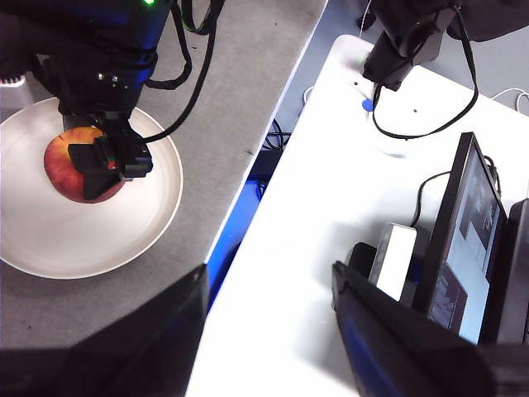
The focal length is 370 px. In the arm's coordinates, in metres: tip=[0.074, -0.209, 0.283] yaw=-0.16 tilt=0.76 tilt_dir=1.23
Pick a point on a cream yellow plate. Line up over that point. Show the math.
Cream yellow plate: pixel (55, 237)
Going straight down, the gripper lands at: (224, 327)
Gap right in the image ≈ -0.174 m
Gap up in the image ≈ 0.083 m
Image right, in the arm's axes = (cos(yaw), sin(yaw)) = (cos(-0.16), sin(-0.16)) = (0.987, -0.159)
Image up, in the arm's axes = (-sin(yaw), cos(yaw)) = (0.159, 0.987)
Move = gap right × image right + gap up × image up = -0.174 × (0.987, -0.159) + 0.083 × (0.159, 0.987) = (-0.159, 0.110) m
Target = tip + move = (0.074, -0.209) + (-0.159, 0.110) = (-0.085, -0.099) m
Length of the move = √((-0.159)² + 0.110²) = 0.193 m
Lined up before moving (within 0.02 m)? 0.193 ≥ 0.02, so no
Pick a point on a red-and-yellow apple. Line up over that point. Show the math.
Red-and-yellow apple: pixel (67, 179)
Going straight down, the gripper lands at: (224, 327)
Gap right in the image ≈ -0.155 m
Gap up in the image ≈ 0.126 m
Image right, in the arm's axes = (cos(yaw), sin(yaw)) = (cos(-0.16), sin(-0.16)) = (0.987, -0.159)
Image up, in the arm's axes = (-sin(yaw), cos(yaw)) = (0.159, 0.987)
Move = gap right × image right + gap up × image up = -0.155 × (0.987, -0.159) + 0.126 × (0.159, 0.987) = (-0.133, 0.149) m
Target = tip + move = (0.074, -0.209) + (-0.133, 0.149) = (-0.059, -0.060) m
Length of the move = √((-0.133)² + 0.149²) = 0.200 m
Lined up before moving (within 0.02 m)? 0.200 ≥ 0.02, so no
